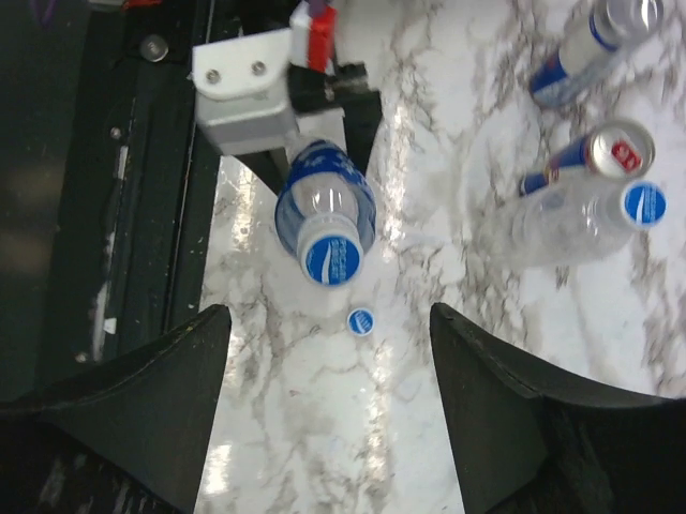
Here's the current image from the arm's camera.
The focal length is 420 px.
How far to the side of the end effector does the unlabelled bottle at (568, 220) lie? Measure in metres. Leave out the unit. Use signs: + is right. 0.157
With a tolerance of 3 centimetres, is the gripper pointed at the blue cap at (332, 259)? Yes
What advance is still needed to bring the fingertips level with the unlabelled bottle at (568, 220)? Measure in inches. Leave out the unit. 4.7
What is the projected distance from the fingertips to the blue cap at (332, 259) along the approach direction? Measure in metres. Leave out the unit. 0.041
